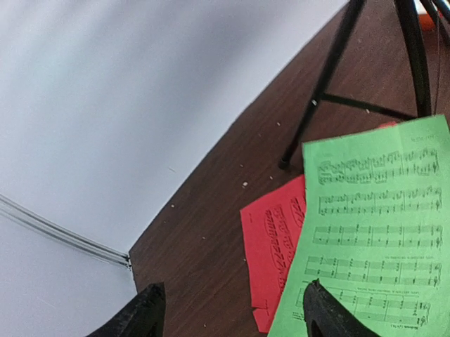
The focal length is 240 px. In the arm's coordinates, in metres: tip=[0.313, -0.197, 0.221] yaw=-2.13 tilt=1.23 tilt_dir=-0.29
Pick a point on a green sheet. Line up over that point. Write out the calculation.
Green sheet: pixel (374, 242)
Going straight down, the gripper lands at: (344, 314)
Offset right in the image ≈ 0.053 m
Offset up in the image ≈ 0.074 m
Image right, in the arm's axes = (cos(yaw), sin(yaw)) = (cos(-2.13), sin(-2.13)) = (-0.531, -0.848)
Image up, in the arm's axes = (-sin(yaw), cos(yaw)) = (0.848, -0.531)
Move = offset right * image right + offset up * image up = 0.053 * (-0.531, -0.848) + 0.074 * (0.848, -0.531) = (0.035, -0.084) m
Goal = tip + move = (0.313, -0.197) + (0.035, -0.084) = (0.348, -0.281) m
Distance to move = sqrt(0.035^2 + (-0.084)^2) = 0.091 m
Already lined up (within 0.02 m)? 0.091 >= 0.02, so no
